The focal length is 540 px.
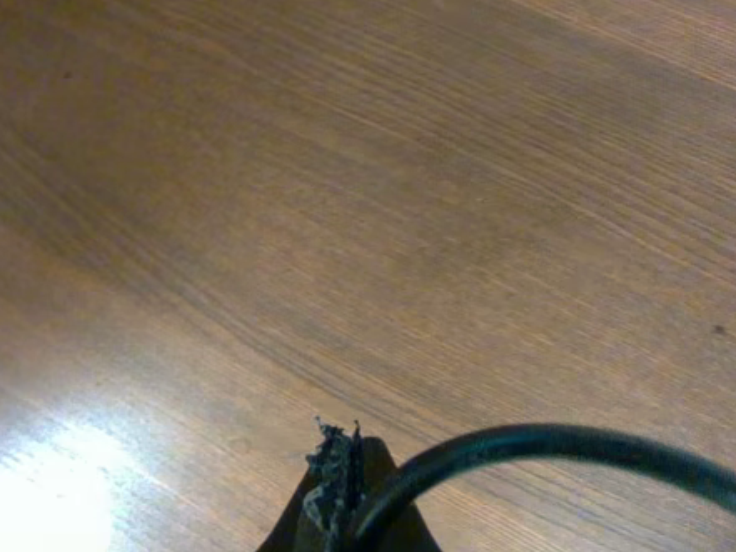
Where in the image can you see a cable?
(583, 449)

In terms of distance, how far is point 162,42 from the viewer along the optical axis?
37.0cm

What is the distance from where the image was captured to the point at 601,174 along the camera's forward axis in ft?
1.052

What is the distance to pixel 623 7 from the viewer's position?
32.4 cm

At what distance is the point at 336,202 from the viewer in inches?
13.58

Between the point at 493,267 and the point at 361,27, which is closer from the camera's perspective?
the point at 493,267

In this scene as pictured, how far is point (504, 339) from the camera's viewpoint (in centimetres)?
32.4

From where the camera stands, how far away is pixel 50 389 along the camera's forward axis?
0.369m

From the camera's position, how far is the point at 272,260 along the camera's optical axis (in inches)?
13.76

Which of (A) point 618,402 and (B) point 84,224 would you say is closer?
(A) point 618,402

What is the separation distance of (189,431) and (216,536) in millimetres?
69

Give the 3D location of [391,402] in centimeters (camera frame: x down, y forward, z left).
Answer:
(7.8, 33.3, -1.4)

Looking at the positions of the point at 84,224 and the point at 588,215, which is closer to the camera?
the point at 588,215

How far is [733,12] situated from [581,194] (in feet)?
0.452

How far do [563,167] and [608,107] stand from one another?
4.5 cm

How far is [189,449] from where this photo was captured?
35.2 centimetres

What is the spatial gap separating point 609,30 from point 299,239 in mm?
228

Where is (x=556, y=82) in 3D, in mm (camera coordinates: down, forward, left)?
(-118, 328, -115)
